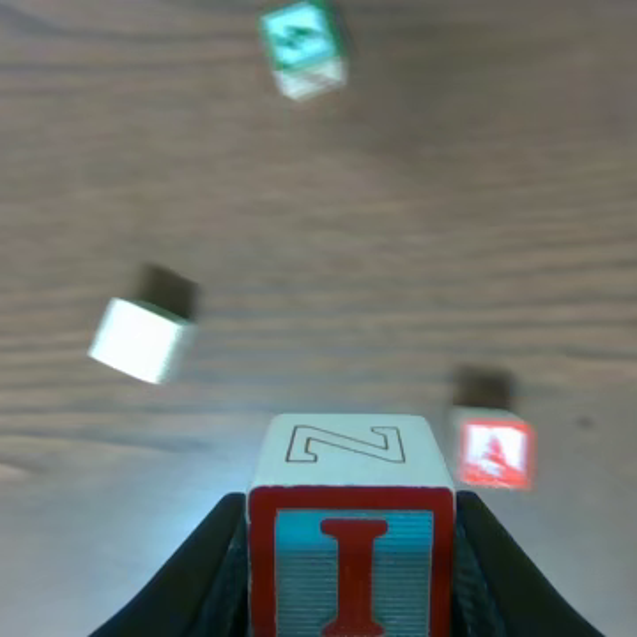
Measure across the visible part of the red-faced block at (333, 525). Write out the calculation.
Real size ~ 2.9 cm
Opposite edges: (250, 525), (452, 525)
Size in pixels = 452 - 250 = 202 px
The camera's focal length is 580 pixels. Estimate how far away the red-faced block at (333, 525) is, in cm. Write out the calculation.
Depth = focal length * real size / size in pixels = 580 * 2.9 / 202 = 8.3 cm
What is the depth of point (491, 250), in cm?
29.2
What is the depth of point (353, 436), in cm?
10.0
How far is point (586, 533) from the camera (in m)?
0.29
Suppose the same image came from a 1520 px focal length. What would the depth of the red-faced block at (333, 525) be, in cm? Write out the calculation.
Depth = focal length * real size / size in pixels = 1520 * 2.9 / 202 = 21.8 cm
